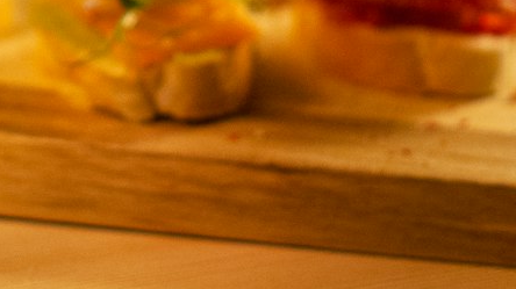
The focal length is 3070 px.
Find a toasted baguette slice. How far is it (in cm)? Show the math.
Location: (384, 51)
Endpoints: (259, 30), (502, 71)
Apparent size = √((502 − 259)² + (71 − 30)²) = 246 px
Actual size ≈ 5.4 cm
Depth = focal length × actual size ÷ apparent size = 3070 × 5.4 ÷ 246 = 67.4 cm
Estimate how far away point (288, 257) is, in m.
0.634
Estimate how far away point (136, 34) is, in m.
0.658
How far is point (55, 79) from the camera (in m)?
0.668
